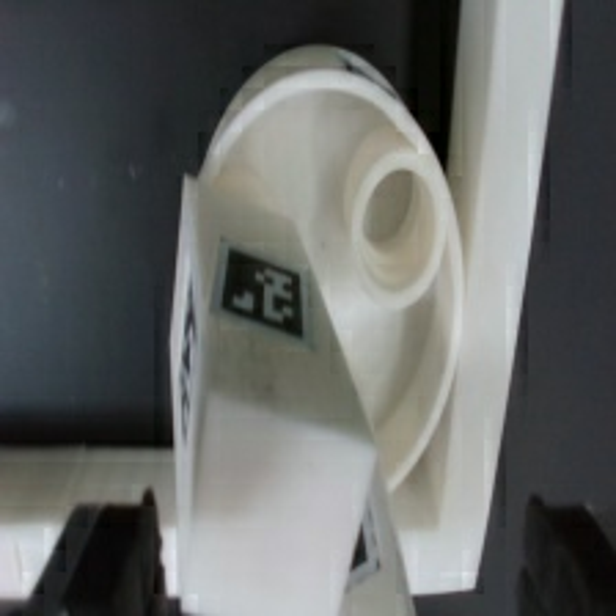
Q1. The long white rail seen at (510, 248) and the round shallow rimmed white disc seen at (345, 193): distance?
a. 58 millimetres b. 179 millimetres c. 102 millimetres
A1. a. 58 millimetres

Q2. Could you estimate how far the surface at (325, 504) is from the camera?
a. 92 millimetres b. 186 millimetres
A2. a. 92 millimetres

Q3. How far back from the lens is the round shallow rimmed white disc seen at (345, 193)?
a. 161 millimetres b. 75 millimetres c. 35 millimetres d. 16 millimetres
A3. a. 161 millimetres

Q4. In the actual world, the surface at (290, 259) is how far from the surface at (325, 504)?
a. 187 millimetres b. 46 millimetres c. 93 millimetres d. 377 millimetres
A4. b. 46 millimetres

Q5. Check if the surface at (290, 259) is closer to camera than the long white rail seen at (510, 248).
a. Yes b. No
A5. a. Yes

Q6. For my depth test, please say which of the surface at (9, 92) and the surface at (130, 334) is the farther object.
a. the surface at (9, 92) b. the surface at (130, 334)
A6. b. the surface at (130, 334)

